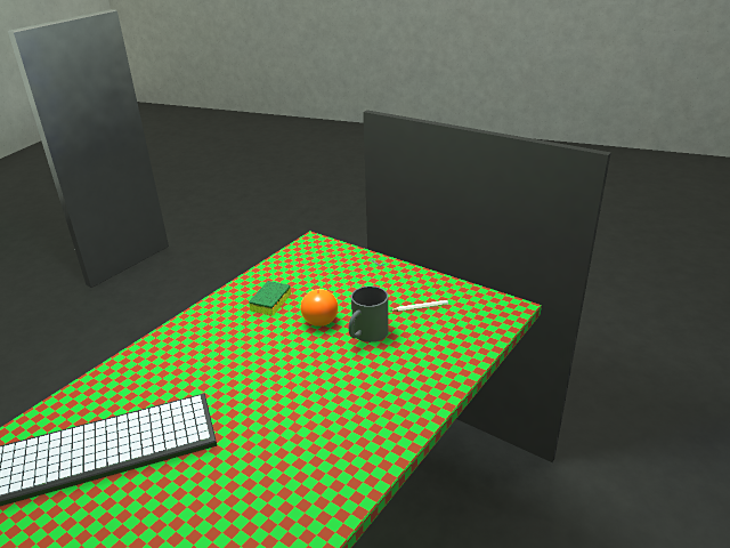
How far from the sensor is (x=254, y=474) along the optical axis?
1.022 meters

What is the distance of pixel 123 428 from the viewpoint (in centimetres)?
109.1

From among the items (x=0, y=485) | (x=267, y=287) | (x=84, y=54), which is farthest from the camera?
(x=84, y=54)

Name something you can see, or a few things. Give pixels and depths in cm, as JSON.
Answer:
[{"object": "keyboard", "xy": [75, 456], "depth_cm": 103.9}, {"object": "sponge", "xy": [269, 298], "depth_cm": 140.8}, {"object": "mug", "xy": [370, 317], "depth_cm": 127.7}]

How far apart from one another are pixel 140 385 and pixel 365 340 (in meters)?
0.454

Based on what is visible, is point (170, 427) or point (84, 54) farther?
point (84, 54)

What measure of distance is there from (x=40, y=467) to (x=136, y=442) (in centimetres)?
15.6

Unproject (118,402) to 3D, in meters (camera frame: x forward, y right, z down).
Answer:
(1.172, -0.466, 0.242)

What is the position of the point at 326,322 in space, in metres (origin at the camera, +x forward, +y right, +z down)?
(1.335, -0.082, 0.102)

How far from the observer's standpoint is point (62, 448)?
3.459 feet

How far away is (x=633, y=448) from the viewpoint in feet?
6.682

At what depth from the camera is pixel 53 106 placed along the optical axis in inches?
99.22

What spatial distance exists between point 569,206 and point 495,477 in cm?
87.1

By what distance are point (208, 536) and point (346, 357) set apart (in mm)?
450

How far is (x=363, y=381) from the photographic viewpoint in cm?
120.7

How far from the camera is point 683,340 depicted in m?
2.485

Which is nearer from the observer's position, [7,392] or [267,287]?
[267,287]

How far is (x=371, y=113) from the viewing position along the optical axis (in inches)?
70.44
